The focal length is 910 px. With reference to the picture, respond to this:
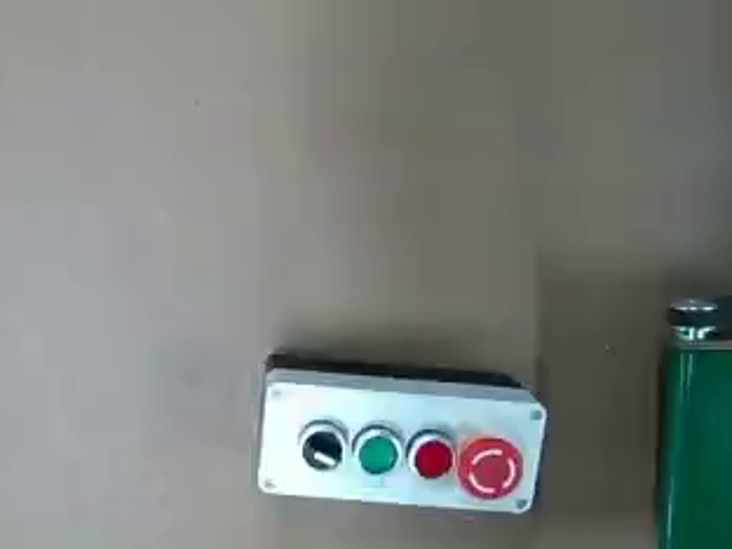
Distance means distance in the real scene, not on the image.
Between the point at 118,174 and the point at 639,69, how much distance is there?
1.110 ft

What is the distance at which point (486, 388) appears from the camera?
0.582 m

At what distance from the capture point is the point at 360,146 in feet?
1.940

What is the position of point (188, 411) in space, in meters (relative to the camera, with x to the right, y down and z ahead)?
(-0.120, 0.093, 0.604)

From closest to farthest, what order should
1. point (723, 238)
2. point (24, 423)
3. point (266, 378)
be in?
point (266, 378) < point (24, 423) < point (723, 238)

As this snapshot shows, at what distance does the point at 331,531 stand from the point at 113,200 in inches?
10.72

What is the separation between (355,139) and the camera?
0.590 m

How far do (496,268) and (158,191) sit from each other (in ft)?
0.744

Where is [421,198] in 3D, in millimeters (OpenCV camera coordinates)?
(34, -49, 602)

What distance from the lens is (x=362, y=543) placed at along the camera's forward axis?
0.636 m

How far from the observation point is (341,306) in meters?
0.606

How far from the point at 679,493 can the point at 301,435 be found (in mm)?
241

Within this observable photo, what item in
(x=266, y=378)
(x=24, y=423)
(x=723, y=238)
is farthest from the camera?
(x=723, y=238)

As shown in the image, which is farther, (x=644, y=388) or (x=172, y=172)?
(x=644, y=388)

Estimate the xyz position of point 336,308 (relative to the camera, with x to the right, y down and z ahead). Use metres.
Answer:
(-0.021, 0.023, 0.606)

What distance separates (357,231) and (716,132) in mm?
240

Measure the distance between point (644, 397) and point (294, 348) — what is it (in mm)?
242

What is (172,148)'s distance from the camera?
0.575 metres

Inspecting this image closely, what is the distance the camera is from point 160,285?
1.928 ft

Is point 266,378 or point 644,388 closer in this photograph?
point 266,378

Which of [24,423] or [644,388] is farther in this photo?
[644,388]

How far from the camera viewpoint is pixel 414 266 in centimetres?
60.8

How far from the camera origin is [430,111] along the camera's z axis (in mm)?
594
